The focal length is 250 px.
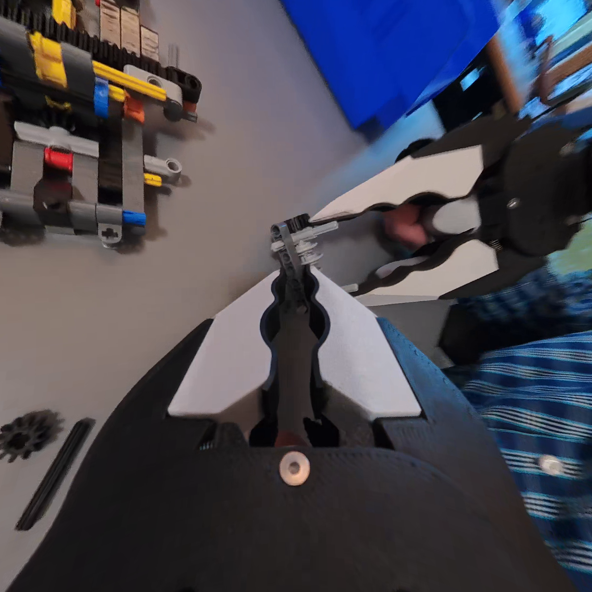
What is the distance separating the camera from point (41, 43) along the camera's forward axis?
0.085 meters

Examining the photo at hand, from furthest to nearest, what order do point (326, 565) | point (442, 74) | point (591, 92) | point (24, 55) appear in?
point (591, 92)
point (442, 74)
point (24, 55)
point (326, 565)

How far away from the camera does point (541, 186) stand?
0.469 feet

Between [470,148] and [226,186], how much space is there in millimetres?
140

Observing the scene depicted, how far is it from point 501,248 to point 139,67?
0.215m

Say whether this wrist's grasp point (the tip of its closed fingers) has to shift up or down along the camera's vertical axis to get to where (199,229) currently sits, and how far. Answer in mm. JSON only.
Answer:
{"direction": "up", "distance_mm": 20}

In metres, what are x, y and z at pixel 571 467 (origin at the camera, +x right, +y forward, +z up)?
(0.156, 0.140, -0.097)

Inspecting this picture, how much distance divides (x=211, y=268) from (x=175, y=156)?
0.207 ft

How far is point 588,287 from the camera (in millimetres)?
276

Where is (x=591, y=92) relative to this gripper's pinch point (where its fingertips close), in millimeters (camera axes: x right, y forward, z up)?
(1440, 1060, 979)

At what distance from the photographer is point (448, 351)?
28.3 centimetres

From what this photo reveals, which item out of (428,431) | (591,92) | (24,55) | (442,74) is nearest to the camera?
(428,431)

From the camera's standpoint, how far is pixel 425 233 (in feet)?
0.624

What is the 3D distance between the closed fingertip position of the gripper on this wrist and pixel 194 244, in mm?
59

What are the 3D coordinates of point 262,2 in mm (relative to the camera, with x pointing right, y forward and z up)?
(-27, 198, 234)

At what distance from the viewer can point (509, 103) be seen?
1039 millimetres

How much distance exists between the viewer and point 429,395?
0.067 meters

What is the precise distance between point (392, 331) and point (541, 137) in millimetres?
152

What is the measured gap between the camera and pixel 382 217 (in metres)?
0.248

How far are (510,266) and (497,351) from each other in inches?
4.28

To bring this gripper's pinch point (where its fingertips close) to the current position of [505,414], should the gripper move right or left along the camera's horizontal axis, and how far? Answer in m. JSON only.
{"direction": "right", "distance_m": 0.134}

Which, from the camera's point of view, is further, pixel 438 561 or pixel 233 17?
pixel 233 17

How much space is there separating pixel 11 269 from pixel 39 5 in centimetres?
11.6

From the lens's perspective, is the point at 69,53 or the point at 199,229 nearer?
the point at 69,53

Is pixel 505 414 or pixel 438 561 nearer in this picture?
pixel 438 561

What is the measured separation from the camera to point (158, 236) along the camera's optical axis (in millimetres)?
121

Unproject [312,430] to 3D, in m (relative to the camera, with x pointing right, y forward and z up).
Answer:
(0.010, 0.151, -0.082)
